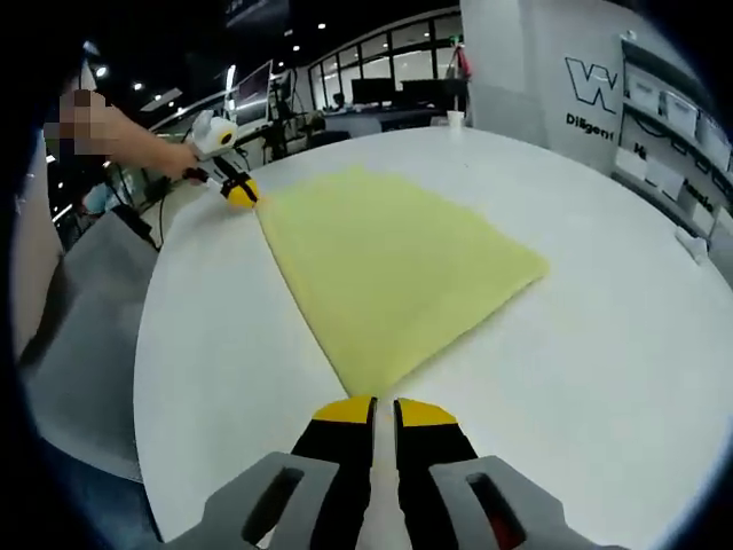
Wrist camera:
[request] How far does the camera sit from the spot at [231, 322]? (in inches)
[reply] Its depth is about 7.4 in.
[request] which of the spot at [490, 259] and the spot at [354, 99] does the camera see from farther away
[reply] The spot at [354, 99], it's more distant.
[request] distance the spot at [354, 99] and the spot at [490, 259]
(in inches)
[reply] That's roughly 116.1 in.
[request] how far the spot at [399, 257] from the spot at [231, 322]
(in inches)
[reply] ~6.4 in
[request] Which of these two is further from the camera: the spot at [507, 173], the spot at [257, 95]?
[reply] The spot at [257, 95] is more distant.
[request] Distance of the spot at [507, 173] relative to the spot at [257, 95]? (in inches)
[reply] Close to 32.5 in.
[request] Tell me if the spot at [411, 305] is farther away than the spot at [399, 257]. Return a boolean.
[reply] false
